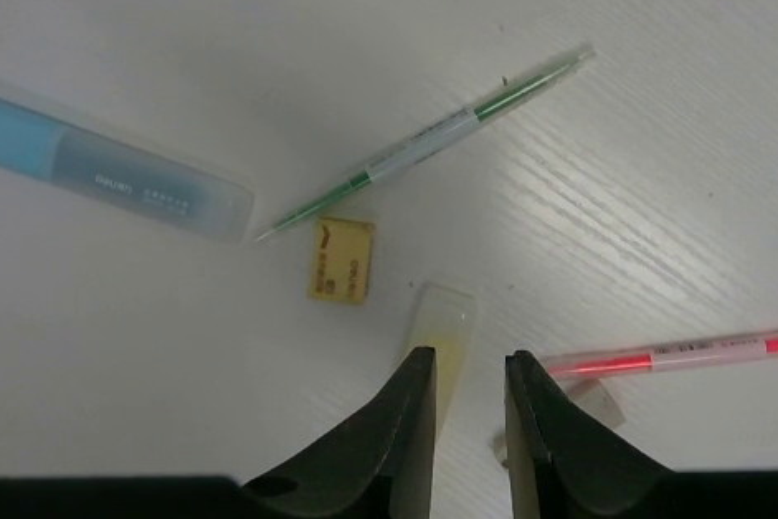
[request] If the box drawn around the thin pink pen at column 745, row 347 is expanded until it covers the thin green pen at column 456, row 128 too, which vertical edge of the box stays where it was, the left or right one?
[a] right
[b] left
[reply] a
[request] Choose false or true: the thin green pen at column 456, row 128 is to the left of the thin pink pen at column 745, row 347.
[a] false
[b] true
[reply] b
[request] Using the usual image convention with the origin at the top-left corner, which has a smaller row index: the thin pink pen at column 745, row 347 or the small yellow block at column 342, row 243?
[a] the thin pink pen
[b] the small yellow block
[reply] b
